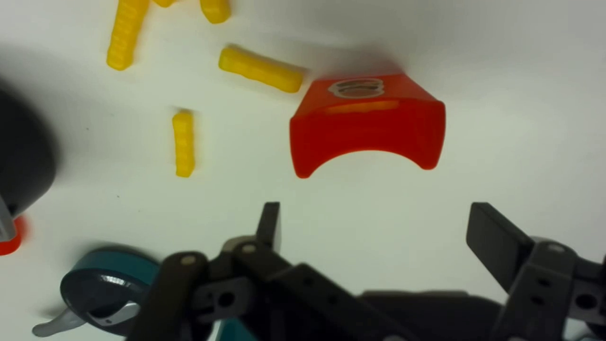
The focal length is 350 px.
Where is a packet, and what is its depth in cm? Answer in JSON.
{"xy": [369, 126], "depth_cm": 17.9}
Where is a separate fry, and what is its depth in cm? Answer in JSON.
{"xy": [184, 143], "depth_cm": 25.5}
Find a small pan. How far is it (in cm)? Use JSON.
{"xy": [106, 289], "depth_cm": 32.9}
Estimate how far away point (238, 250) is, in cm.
11.4
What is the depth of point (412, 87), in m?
0.187
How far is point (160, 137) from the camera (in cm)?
26.6
